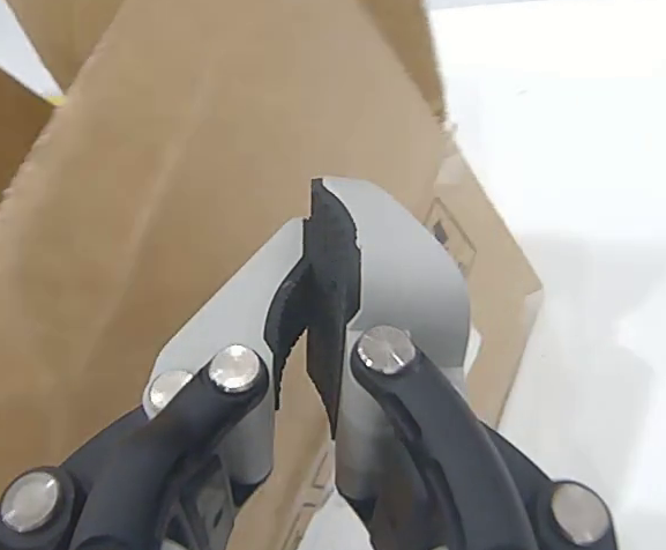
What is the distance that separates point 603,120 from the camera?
34.0cm

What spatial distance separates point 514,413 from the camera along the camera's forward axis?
30.4 centimetres

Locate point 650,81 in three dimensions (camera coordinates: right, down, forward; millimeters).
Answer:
(195, -118, 332)

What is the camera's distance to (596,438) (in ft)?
0.918

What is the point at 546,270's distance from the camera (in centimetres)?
32.4

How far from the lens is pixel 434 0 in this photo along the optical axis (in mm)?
1385

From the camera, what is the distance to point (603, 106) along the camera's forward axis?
1.124 feet

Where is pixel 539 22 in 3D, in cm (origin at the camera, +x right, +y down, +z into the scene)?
(14.9, -18.3, 39.2)

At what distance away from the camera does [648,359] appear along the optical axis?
28.0 centimetres

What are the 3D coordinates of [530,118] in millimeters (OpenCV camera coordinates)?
(131, -104, 368)

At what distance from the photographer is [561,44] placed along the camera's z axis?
37.5 cm

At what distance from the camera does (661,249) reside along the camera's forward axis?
0.295 meters
